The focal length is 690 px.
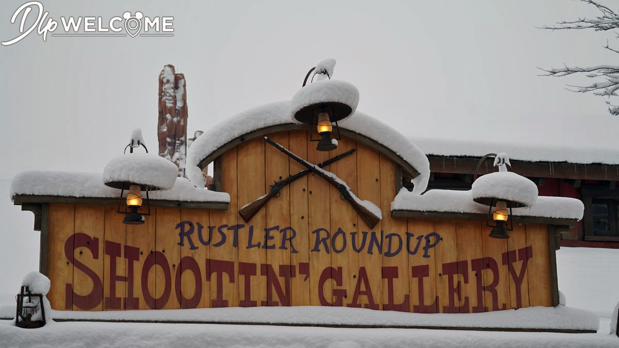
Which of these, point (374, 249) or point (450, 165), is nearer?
point (374, 249)

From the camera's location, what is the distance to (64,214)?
6.79 m

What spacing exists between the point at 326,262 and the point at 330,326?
2.16 feet

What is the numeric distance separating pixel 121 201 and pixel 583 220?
11686 mm

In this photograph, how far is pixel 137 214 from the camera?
6645 millimetres

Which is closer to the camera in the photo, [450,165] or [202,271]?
[202,271]

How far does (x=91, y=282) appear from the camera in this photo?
674 centimetres

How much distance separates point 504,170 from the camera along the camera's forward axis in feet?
24.5

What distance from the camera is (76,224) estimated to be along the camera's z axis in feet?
22.3

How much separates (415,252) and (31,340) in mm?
3864

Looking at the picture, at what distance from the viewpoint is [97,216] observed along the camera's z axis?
22.4ft

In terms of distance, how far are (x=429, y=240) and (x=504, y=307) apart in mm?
1080

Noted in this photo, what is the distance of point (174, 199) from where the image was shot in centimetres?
692

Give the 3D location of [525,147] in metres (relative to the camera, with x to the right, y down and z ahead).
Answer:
(4.35, -0.52, 13.84)

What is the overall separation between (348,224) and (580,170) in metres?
8.77

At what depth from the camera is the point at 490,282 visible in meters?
7.45

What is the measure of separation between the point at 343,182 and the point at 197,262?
174 cm

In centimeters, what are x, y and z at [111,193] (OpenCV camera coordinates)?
(-195, 20, 676)

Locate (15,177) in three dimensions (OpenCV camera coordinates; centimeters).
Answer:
(-286, 4, 667)

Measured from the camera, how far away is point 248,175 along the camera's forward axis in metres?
7.21
